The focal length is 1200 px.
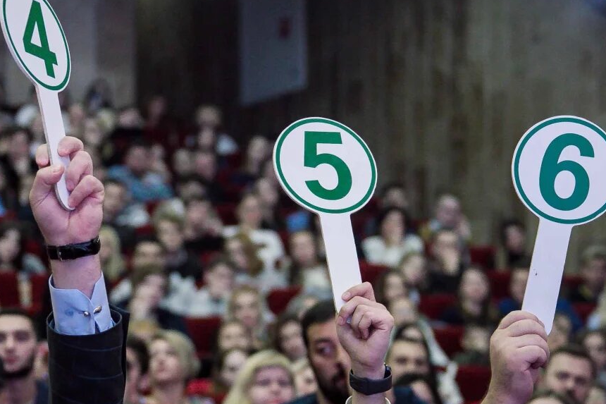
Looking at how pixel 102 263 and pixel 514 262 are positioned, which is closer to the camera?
pixel 102 263

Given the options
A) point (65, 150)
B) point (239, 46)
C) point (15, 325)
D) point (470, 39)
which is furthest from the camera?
point (239, 46)

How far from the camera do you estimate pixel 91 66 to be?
8367 mm

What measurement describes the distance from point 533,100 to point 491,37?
20.7 inches

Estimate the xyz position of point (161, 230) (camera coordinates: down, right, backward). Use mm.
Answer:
(118, -591, -5015)

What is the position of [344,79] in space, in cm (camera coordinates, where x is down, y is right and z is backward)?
(-86, 29, -847)

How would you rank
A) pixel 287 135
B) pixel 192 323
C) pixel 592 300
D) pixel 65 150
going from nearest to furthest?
pixel 65 150 < pixel 287 135 < pixel 192 323 < pixel 592 300

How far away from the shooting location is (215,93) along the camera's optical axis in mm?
9647

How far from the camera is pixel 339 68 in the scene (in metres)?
8.52

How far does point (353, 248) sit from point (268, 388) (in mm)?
1488

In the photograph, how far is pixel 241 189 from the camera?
6872 millimetres

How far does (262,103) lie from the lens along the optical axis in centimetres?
918

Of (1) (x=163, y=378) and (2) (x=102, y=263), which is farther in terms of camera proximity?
(2) (x=102, y=263)

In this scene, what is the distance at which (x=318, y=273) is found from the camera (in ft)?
16.9

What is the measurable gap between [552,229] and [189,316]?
319 cm

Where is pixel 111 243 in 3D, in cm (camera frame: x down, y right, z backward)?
(16, -75, -471)

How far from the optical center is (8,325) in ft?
10.2

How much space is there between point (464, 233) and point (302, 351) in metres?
2.88

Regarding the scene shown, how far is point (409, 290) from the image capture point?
4.89 m

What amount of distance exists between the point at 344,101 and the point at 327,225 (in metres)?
6.97

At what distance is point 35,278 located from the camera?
448 centimetres

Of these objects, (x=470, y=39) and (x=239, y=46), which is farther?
(x=239, y=46)

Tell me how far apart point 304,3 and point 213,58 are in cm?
122
